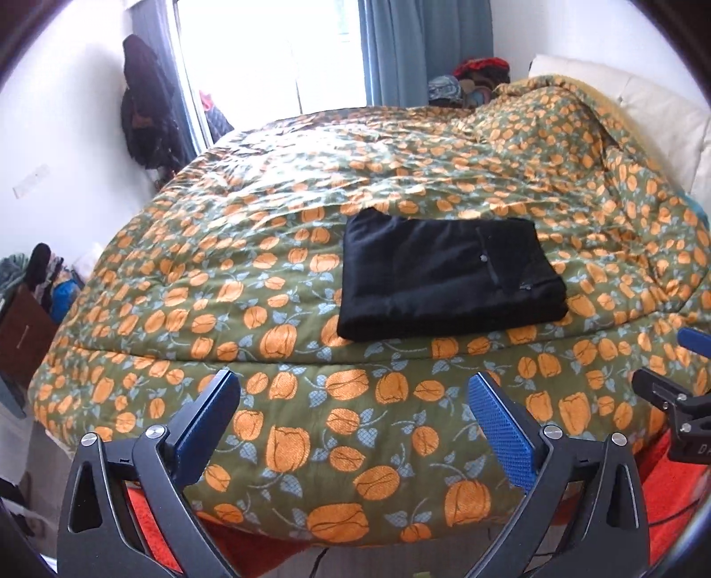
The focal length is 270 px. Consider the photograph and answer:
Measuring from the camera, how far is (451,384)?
10.34 inches

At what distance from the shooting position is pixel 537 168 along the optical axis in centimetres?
64.1

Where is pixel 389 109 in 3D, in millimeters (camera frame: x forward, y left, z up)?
(1316, -221, 1069)

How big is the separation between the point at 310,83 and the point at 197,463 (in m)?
2.800

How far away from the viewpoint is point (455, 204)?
20.71 inches

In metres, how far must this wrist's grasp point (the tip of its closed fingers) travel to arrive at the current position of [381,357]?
0.179

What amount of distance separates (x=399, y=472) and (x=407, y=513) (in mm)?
43

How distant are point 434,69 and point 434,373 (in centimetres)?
248.2

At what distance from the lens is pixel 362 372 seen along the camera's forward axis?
0.288 meters

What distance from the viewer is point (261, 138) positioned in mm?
1141

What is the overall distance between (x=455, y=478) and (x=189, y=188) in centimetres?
105.9

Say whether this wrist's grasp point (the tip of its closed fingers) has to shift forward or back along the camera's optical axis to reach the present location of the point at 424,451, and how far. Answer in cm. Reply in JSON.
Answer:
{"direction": "forward", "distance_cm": 8.7}

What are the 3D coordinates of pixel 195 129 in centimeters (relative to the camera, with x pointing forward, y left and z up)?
(208.0, 158.3, 166.8)

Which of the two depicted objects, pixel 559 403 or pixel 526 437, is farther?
pixel 559 403

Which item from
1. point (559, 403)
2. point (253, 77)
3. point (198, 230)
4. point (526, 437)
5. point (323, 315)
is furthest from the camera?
point (253, 77)

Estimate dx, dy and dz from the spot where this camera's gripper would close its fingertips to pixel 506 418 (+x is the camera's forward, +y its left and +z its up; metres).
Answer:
(-0.058, -0.051, -0.006)

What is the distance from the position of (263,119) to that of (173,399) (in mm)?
3022

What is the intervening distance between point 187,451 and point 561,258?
550 millimetres

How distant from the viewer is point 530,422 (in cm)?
6.8

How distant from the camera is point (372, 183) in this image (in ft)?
2.077

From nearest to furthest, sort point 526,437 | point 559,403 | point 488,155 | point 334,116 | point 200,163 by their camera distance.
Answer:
point 526,437 → point 559,403 → point 488,155 → point 200,163 → point 334,116

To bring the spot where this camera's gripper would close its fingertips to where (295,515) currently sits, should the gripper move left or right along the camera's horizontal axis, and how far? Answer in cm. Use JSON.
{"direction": "left", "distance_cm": 5.1}

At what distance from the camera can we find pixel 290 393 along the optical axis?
275 mm

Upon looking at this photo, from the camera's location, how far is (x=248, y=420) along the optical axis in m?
0.252

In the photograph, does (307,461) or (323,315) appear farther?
(323,315)

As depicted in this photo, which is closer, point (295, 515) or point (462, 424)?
point (295, 515)

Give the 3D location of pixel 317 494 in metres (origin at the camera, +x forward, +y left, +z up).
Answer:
(0.197, 0.031, -0.180)
